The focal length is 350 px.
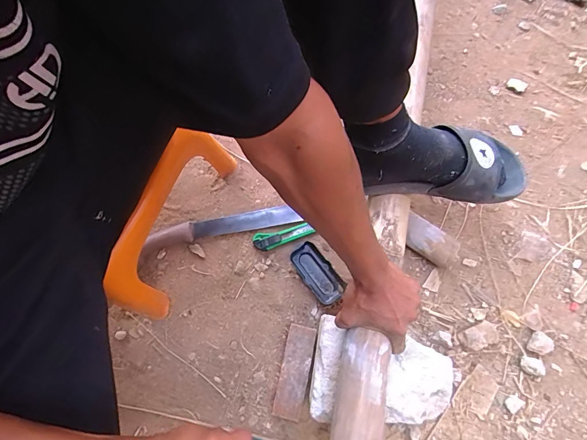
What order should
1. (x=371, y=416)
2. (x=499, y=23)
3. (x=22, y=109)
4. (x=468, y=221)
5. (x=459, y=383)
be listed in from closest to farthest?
(x=22, y=109) < (x=371, y=416) < (x=459, y=383) < (x=468, y=221) < (x=499, y=23)

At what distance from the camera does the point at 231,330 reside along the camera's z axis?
596 millimetres

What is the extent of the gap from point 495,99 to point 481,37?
15.6cm

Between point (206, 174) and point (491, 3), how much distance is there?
28.17 inches

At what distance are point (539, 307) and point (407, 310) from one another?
30.9cm

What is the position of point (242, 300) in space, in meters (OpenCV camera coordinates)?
(-0.090, 0.141, 0.609)

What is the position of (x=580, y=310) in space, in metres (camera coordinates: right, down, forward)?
(0.477, 0.151, 0.594)

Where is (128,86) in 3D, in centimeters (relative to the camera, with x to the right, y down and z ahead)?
(-11.5, -9.3, 24.2)

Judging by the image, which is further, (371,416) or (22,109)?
(371,416)

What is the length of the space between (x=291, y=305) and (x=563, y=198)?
532 mm

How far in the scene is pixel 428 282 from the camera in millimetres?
612

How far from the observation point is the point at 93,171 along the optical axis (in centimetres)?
29.4

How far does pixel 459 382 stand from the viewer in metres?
0.559

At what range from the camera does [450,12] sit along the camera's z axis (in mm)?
768

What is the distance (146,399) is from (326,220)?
476mm

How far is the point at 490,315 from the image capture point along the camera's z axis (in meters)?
0.589

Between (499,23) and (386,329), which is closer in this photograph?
(386,329)

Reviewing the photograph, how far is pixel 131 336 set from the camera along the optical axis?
1.946 feet

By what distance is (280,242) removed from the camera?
0.622 m

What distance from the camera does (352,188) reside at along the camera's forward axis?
11.92 inches

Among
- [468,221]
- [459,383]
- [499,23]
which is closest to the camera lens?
[459,383]

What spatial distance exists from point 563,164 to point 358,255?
1.805ft

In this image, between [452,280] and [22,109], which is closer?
[22,109]
